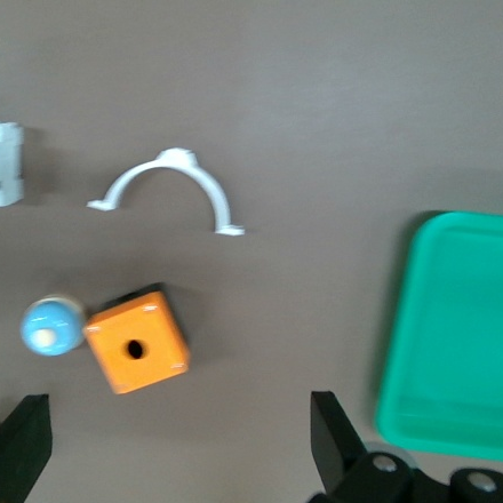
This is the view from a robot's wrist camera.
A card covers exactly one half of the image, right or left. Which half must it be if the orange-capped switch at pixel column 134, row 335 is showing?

Right.

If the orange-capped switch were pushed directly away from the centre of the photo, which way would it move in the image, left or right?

Left.

